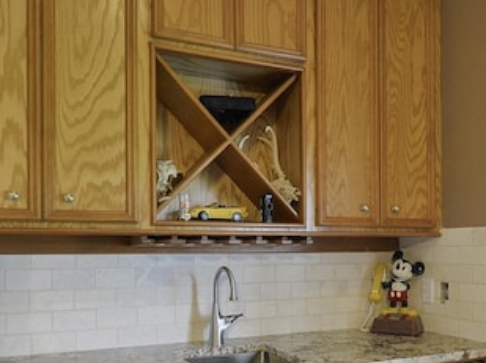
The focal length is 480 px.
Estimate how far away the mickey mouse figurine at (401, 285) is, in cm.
240.0
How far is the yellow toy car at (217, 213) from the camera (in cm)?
191.4
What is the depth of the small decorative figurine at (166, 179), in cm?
187.8
